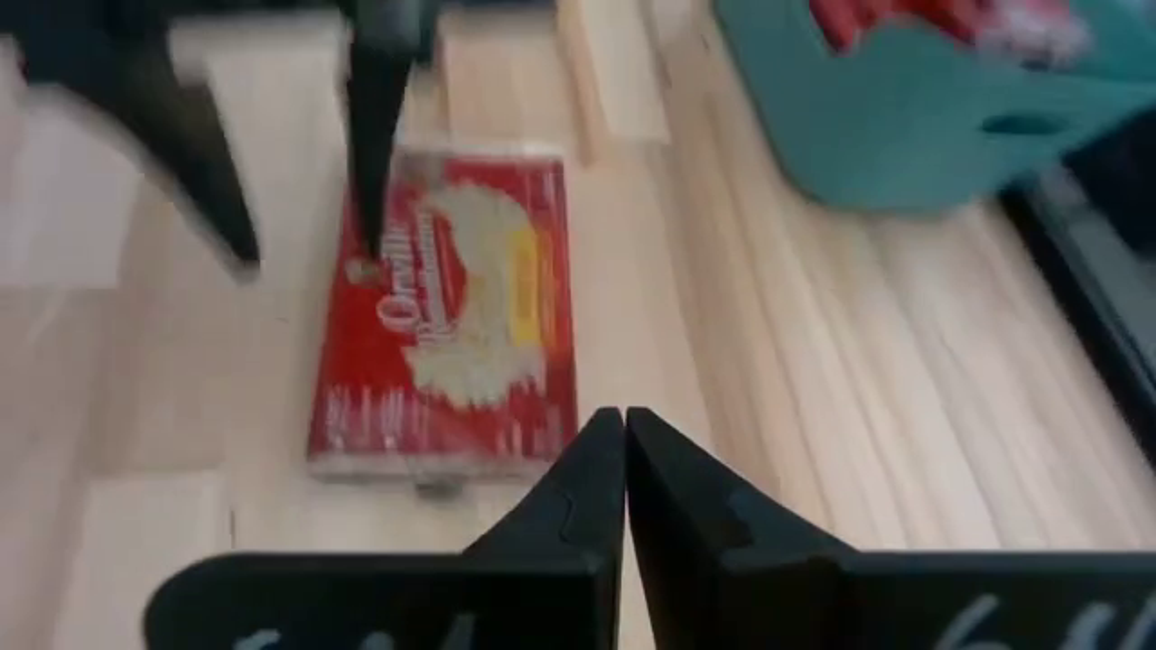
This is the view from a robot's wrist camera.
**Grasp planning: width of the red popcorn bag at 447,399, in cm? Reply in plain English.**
To fit around the red popcorn bag at 447,399, the fingers should spread 10.2 centimeters.

